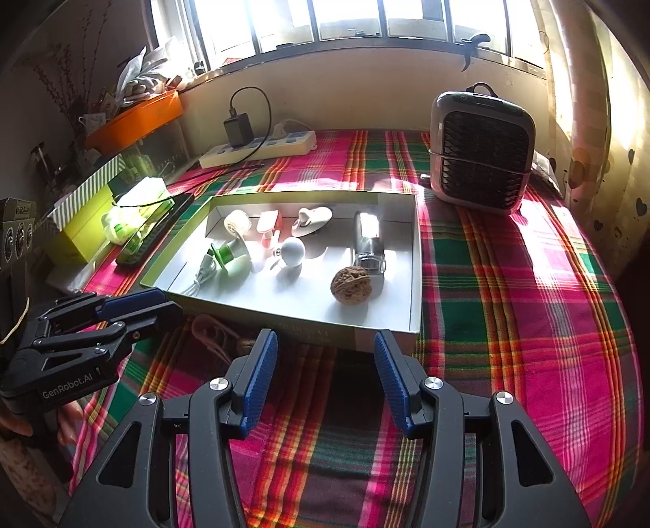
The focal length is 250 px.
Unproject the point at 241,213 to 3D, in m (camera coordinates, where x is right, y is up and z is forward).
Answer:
(-0.090, 0.064, 0.258)

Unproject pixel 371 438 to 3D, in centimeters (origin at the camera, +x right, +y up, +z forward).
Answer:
(2.9, -10.1, 12.5)

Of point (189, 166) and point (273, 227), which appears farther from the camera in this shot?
point (189, 166)

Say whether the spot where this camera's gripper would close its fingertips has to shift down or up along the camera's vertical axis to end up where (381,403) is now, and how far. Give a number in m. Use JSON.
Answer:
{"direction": "down", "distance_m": 0.047}

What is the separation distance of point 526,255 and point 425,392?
8.85 inches

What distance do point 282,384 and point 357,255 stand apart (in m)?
0.114

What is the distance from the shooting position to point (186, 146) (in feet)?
1.790

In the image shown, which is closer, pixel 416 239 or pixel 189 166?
pixel 416 239

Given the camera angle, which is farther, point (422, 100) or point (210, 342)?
point (422, 100)

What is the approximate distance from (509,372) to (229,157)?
550mm

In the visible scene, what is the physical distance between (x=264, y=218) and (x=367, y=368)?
17.5cm

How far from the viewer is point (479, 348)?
150 millimetres

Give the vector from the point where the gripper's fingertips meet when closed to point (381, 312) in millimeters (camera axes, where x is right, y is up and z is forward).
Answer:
(43, 6, 54)

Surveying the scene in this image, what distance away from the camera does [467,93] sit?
0.171 metres

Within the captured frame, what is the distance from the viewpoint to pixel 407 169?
0.336m

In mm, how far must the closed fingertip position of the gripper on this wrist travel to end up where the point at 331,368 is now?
44

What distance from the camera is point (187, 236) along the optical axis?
9.98 inches

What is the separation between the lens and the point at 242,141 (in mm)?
445

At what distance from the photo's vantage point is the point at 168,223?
319 mm

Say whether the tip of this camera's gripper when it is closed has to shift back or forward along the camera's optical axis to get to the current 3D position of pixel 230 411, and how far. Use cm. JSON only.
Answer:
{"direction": "back", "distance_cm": 6.1}

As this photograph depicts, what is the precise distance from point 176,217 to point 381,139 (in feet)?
1.305

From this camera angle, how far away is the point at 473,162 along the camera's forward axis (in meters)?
0.203

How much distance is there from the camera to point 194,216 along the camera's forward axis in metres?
0.260

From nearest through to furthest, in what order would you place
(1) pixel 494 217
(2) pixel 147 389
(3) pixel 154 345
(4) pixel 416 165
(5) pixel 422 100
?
(2) pixel 147 389 < (3) pixel 154 345 < (1) pixel 494 217 < (4) pixel 416 165 < (5) pixel 422 100

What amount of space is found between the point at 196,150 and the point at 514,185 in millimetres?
722

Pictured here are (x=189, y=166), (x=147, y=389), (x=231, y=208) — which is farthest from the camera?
(x=189, y=166)

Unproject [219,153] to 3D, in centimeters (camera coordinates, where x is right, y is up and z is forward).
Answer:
(-22.2, 25.4, 45.7)
